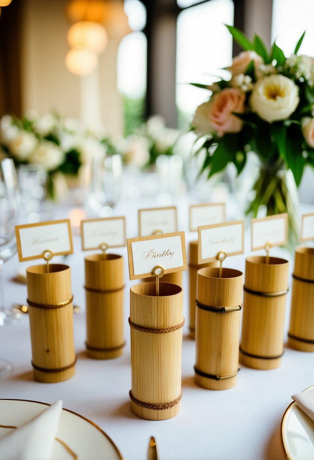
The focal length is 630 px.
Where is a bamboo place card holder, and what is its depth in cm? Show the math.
Pixel: (156, 325)
Edge pixels: (155, 419), (157, 234)
Size in pixels = √((157 − 155)² + (419 − 234)²) = 185 px
Physical size ≈ 15.9 cm
Depth = focal length × physical size ÷ size in pixels = 630 × 15.9 ÷ 185 = 54.1 cm
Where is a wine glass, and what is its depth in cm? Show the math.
Pixel: (105, 184)
Edge pixels: (100, 216), (109, 155)
Size in pixels = √((109 − 100)² + (216 − 155)²) = 62 px
Physical size ≈ 10.2 cm
Depth = focal length × physical size ÷ size in pixels = 630 × 10.2 ÷ 62 = 103.6 cm
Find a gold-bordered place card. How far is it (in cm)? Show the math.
Pixel: (156, 254)
Edge pixels: (128, 260), (185, 247)
Size in pixels = √((185 − 128)² + (260 − 247)²) = 58 px
Physical size ≈ 5.2 cm
Depth = focal length × physical size ÷ size in pixels = 630 × 5.2 ÷ 58 = 56.5 cm
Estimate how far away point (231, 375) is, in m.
0.591
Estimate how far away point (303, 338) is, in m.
0.674
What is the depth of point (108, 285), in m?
0.642
